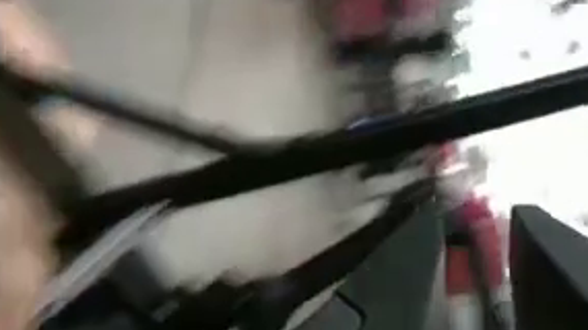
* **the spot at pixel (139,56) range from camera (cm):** 305.6
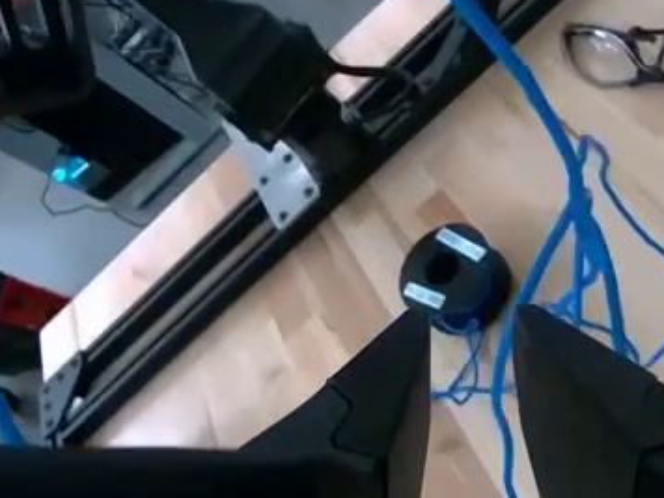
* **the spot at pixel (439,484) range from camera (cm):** 36.8
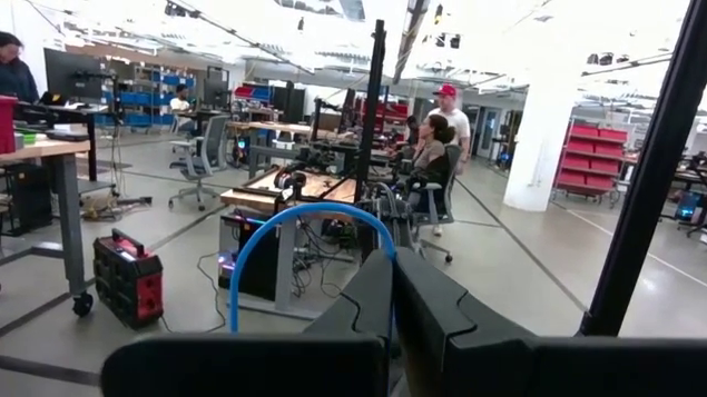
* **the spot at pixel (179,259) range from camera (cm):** 285.3
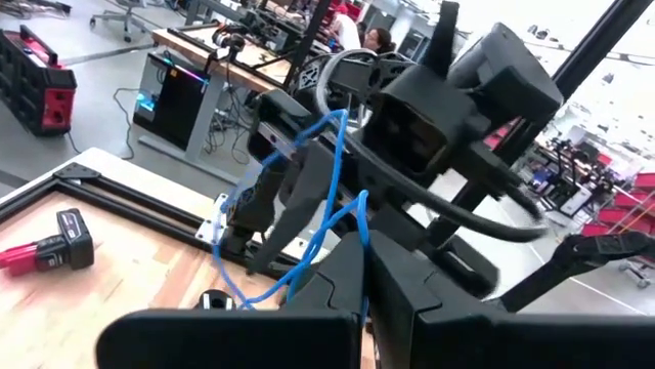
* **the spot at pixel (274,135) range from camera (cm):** 22.7
